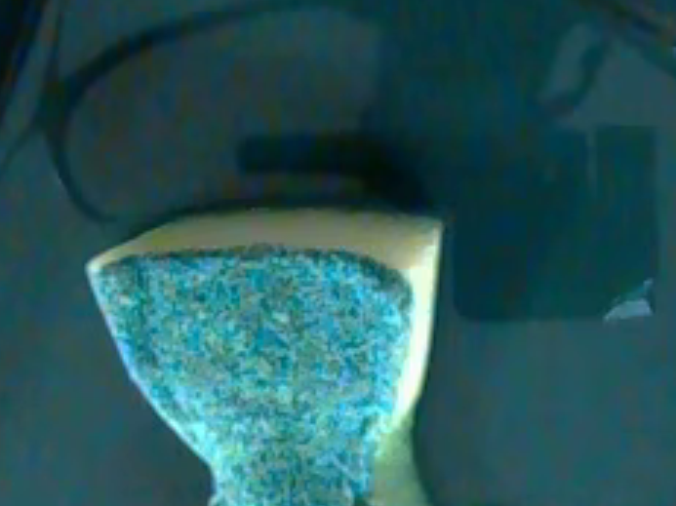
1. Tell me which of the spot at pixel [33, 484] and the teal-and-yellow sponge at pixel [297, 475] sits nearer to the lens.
the teal-and-yellow sponge at pixel [297, 475]
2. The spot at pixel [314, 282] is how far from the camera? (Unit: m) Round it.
0.15 meters
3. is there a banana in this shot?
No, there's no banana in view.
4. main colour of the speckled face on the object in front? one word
Teal
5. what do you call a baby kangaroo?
A joey
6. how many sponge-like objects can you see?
There is one.
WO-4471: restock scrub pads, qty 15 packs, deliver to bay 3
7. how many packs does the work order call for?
The work order calls for 15 packs.
